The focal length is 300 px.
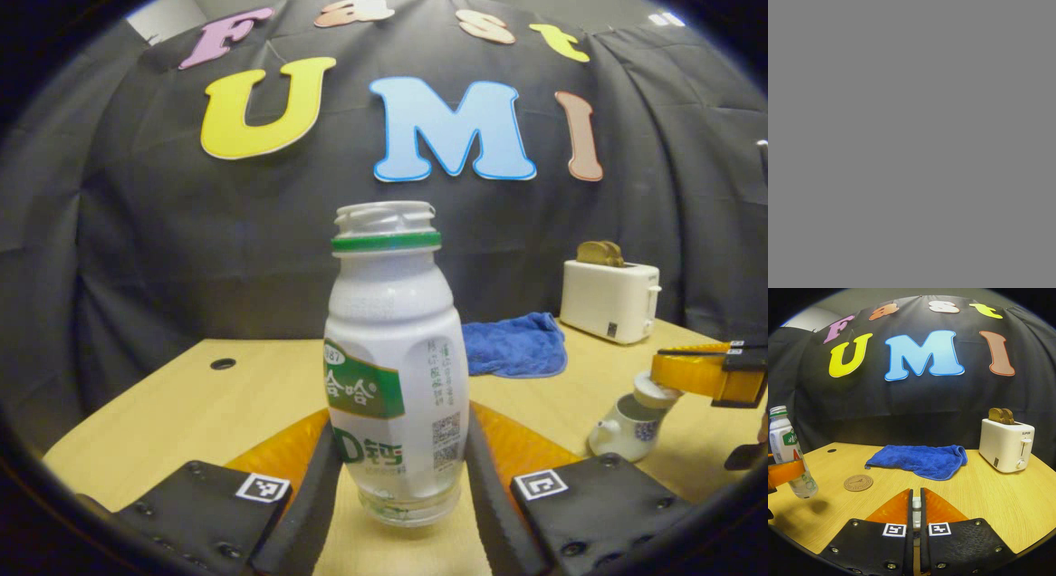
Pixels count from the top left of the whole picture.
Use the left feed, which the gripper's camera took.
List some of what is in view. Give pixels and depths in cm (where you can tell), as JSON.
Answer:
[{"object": "uncapped bottle", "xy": [394, 365], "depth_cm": 8.9}, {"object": "lid", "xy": [654, 391]}, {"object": "teapot", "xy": [624, 424]}]

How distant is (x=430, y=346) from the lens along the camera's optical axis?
0.092m

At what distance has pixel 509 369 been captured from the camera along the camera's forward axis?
16.84 inches

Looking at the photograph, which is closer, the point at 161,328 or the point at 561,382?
the point at 561,382

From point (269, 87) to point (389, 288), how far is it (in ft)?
2.460

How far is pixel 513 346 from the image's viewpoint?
47.9 cm

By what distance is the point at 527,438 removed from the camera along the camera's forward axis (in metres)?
0.094

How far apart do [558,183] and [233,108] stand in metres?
0.839

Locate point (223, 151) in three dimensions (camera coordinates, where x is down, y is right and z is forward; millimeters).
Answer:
(-355, -375, 528)

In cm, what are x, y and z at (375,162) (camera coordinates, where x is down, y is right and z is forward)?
(-29.9, -2.0, 55.8)

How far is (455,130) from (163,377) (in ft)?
2.778

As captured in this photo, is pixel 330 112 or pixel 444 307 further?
pixel 330 112

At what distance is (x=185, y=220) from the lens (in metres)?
0.553

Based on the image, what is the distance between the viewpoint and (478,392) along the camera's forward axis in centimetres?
38.7

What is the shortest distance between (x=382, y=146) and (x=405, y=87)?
19.4 cm

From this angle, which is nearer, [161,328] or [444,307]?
[444,307]

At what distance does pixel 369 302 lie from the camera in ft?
0.300

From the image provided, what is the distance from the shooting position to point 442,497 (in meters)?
0.108
